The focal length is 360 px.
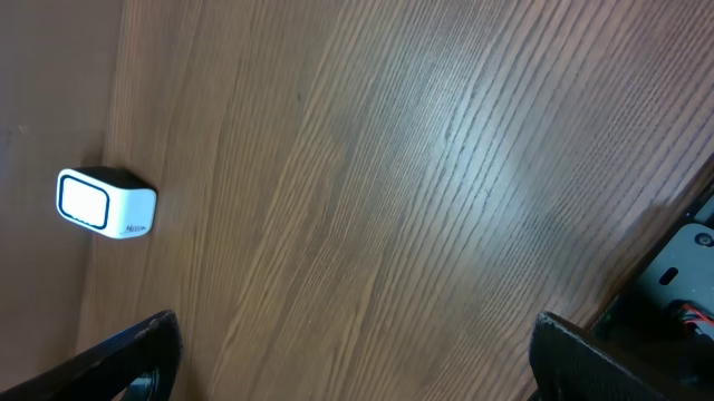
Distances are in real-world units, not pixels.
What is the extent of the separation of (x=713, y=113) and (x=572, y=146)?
92 mm

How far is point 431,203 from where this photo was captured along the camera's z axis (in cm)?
38.2

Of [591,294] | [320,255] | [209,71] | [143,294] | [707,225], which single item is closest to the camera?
[707,225]

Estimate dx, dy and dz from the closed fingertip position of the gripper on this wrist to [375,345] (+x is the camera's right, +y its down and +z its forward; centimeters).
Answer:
(2.7, 14.5, 34.7)

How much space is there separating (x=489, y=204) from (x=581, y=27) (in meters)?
0.169

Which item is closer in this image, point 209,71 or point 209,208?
point 209,71

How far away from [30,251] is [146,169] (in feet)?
0.909

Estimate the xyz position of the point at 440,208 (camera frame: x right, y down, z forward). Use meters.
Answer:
(0.090, 0.010, 0.378)

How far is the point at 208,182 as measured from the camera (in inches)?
20.95

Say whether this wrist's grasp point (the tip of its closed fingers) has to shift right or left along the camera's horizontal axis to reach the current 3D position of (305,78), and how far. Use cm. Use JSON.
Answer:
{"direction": "left", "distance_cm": 5.8}

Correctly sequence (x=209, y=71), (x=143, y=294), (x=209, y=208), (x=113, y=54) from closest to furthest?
1. (x=209, y=71)
2. (x=209, y=208)
3. (x=113, y=54)
4. (x=143, y=294)

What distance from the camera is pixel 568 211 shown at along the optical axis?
0.323 m

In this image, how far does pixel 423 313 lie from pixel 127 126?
0.556 metres

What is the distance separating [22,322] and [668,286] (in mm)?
1003

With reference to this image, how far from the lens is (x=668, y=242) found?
277 mm

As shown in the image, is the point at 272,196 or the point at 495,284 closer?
the point at 495,284

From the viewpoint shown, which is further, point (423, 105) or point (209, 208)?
point (209, 208)

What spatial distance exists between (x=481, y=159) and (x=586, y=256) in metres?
0.127

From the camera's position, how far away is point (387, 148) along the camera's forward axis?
0.395m

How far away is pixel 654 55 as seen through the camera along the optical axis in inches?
11.01

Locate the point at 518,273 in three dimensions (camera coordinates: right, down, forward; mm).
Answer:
(160, 73, 352)

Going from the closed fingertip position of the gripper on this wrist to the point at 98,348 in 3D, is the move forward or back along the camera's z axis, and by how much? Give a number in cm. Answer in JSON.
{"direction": "back", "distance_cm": 2.4}

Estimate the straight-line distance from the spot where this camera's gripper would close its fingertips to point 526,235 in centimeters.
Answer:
29.8

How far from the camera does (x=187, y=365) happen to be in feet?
2.063

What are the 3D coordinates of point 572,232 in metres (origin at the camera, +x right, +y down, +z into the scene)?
(0.197, 0.030, 0.324)

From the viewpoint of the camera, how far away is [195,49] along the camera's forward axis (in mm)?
503

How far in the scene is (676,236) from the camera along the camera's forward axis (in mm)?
274
